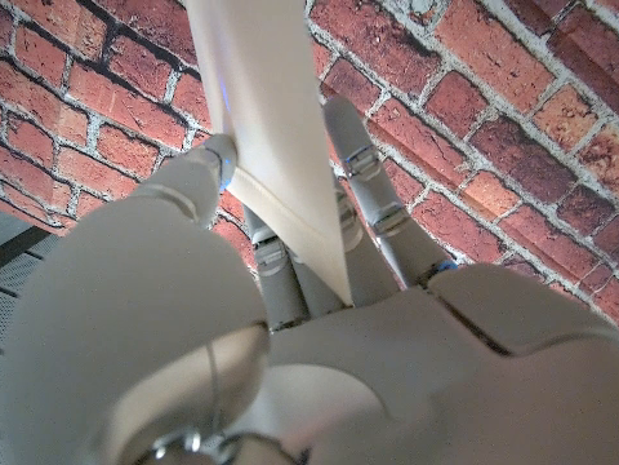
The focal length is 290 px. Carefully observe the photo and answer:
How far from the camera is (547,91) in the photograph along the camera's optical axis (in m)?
0.437

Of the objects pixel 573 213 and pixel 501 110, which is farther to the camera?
pixel 573 213

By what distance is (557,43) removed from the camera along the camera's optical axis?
0.416 metres

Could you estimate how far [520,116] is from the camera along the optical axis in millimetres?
450

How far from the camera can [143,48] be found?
42.3cm

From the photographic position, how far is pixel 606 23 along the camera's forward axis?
40.5cm

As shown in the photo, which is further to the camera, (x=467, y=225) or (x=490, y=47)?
(x=467, y=225)

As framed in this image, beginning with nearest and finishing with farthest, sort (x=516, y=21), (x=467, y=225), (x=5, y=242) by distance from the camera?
(x=516, y=21) < (x=467, y=225) < (x=5, y=242)

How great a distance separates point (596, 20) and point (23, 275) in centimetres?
180.5

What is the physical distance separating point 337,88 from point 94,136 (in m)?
0.411

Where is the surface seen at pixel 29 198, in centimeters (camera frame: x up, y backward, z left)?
(6.0, -53.1, 54.2)

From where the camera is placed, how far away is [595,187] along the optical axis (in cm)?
48.8

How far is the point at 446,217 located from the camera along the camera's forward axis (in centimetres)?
51.9

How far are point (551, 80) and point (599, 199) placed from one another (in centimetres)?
20.7

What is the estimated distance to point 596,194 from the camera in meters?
0.491

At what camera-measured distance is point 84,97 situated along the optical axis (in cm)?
44.6

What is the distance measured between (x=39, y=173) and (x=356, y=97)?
57.7 centimetres

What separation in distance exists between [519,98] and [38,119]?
2.507ft

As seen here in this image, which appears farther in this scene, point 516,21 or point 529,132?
point 529,132

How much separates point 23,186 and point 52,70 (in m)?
0.224

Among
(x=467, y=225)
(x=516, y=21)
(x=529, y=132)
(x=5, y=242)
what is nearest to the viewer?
(x=516, y=21)

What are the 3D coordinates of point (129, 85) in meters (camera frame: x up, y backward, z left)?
(0.211, -0.444, 0.284)

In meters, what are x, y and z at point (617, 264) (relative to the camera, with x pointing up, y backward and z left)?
(-0.055, -0.556, -0.566)
